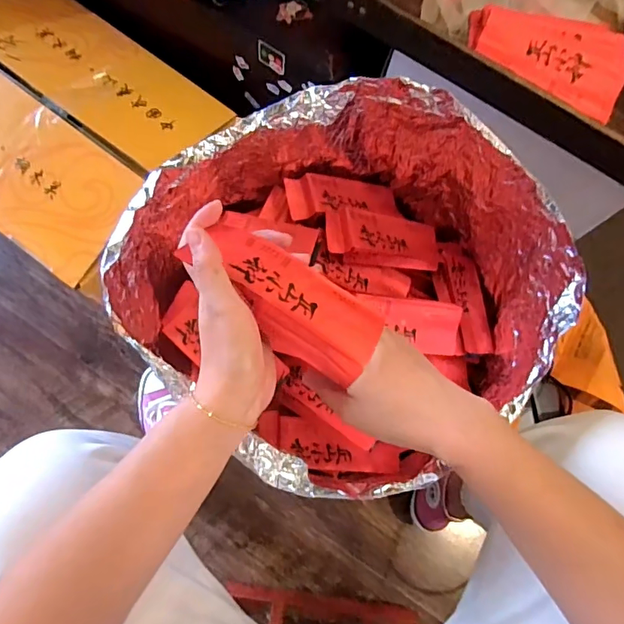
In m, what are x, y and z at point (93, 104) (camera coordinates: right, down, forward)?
(-0.274, -0.260, 0.588)

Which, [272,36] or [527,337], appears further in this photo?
[272,36]

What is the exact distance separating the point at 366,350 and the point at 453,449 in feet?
0.27

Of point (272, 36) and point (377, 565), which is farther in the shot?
point (377, 565)

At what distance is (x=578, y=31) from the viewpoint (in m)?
0.48

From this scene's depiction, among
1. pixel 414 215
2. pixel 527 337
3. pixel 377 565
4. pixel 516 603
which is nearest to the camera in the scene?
pixel 516 603

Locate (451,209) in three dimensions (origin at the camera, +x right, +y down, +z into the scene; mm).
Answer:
(159, -117, 535)

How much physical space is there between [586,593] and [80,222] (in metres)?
0.58

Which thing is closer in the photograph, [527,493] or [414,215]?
[527,493]

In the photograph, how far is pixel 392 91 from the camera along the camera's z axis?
430 mm

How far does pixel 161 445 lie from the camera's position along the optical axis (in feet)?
0.95

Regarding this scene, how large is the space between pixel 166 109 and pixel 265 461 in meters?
0.47

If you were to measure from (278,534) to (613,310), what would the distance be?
102.6cm

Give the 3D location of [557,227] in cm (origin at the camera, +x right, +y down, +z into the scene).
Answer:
(20.7, -7.1, 39.6)

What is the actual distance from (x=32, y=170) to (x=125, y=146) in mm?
115

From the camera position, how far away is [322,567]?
2.518 feet

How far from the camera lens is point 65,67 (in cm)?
60.6

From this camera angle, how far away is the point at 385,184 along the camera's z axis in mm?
566

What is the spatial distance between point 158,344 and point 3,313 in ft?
1.84

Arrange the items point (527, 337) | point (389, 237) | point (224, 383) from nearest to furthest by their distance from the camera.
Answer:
point (224, 383) < point (527, 337) < point (389, 237)

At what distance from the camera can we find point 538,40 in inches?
18.22

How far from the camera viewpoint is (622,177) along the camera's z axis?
0.45 meters

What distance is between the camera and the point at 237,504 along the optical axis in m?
0.79
